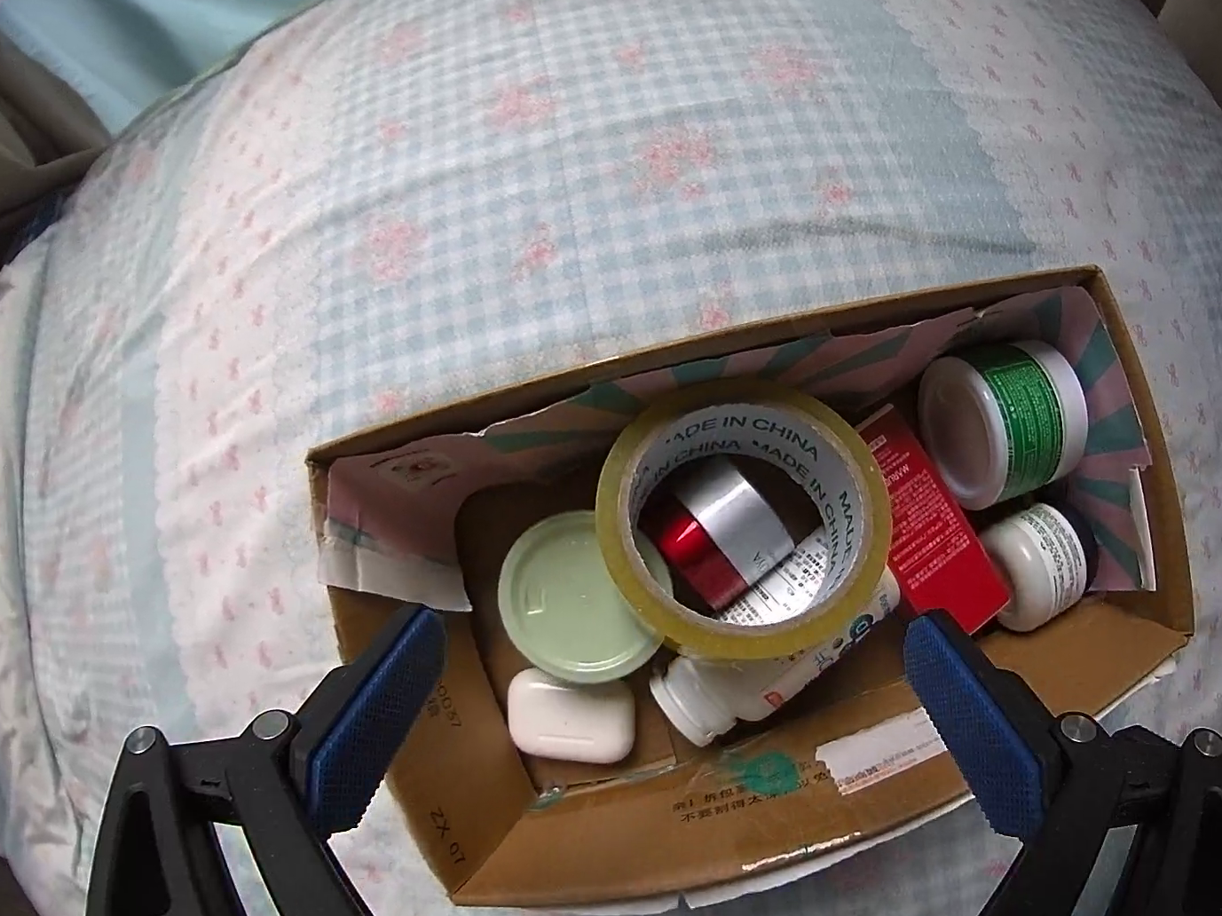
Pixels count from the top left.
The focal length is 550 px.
Which vertical direction in the frame gets the cardboard box seen at column 507, row 831 over to the pale green lid? up
To get to the small white jar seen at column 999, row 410 in this view, which way must the yellow tape roll slide, left or right? right
Is the small white jar down or up from the cardboard box seen at column 507, row 831, going by the image? up
Keeping the yellow tape roll where it is, which way must the pale green lid be moved to reach it, right or left? right
With respect to the picture, does the yellow tape roll head down or up to reach the cardboard box seen at column 507, row 831? down
If the cardboard box seen at column 507, row 831 were picked up and set down at the yellow tape roll, which way would it have moved across the image: left or right? right
